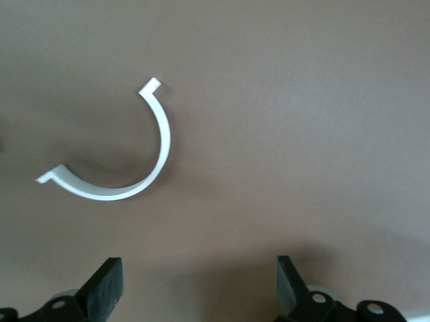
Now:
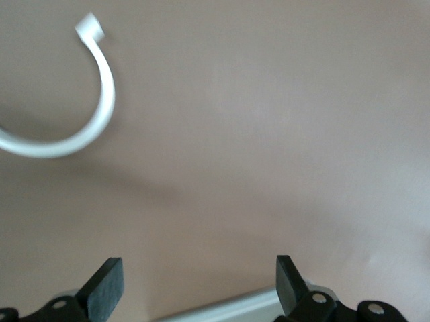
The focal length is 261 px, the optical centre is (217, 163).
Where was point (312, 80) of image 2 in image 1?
[374, 120]
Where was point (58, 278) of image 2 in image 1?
[121, 306]
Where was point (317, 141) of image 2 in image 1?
[379, 182]
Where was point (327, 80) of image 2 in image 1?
[393, 118]
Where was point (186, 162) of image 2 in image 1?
[239, 205]
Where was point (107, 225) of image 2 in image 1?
[163, 262]
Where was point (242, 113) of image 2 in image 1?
[297, 157]
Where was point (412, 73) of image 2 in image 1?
out of view
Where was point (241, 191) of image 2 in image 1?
[294, 233]
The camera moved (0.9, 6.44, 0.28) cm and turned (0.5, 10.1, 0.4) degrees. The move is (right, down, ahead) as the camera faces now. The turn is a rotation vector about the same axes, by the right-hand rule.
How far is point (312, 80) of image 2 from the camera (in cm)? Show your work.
In image 1: (374, 120)
Lens distortion: small
With the camera's turn undone = (374, 120) rotated by (-0.5, -10.1, -0.4) degrees = (316, 125)
Shift in y = 125 − 80 = 45 px
Pixels from centre = 125 − 163 = -38 px
Depth = (focal length × move down − pixels from centre × move ahead) / shift = (261 × 6.44 − (-38) × 0.28) / 45 = (1680.84 − (-10.64)) / 45 = 1691.48 / 45 = 37.6 cm
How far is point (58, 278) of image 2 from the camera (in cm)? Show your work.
In image 1: (121, 306)
Lens distortion: small
With the camera's turn undone = (121, 306) rotated by (-0.5, -10.1, -0.4) degrees = (65, 322)
Shift in y = 322 − 278 = 44 px
Pixels from centre = 322 − 163 = 159 px
Depth = (focal length × move down − pixels from centre × move ahead) / shift = (261 × 6.44 − 159 × 0.28) / 44 = (1680.84 − 44.52) / 44 = 1636.32 / 44 = 37.2 cm
